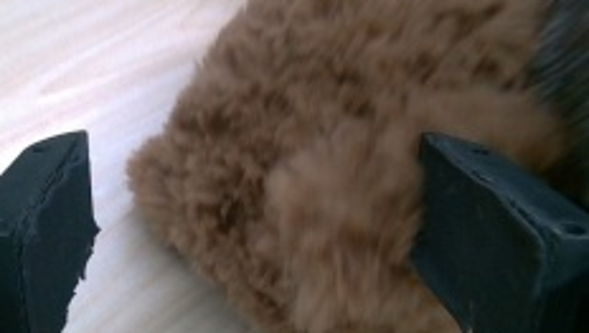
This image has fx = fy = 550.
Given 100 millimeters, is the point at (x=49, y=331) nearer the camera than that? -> yes
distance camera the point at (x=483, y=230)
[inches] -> 3.4 inches
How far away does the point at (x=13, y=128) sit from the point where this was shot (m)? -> 0.203 meters
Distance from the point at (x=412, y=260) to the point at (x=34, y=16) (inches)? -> 8.1 inches
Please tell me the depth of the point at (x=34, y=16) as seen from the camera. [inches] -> 9.1 inches
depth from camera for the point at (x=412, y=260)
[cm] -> 10.6 centimeters
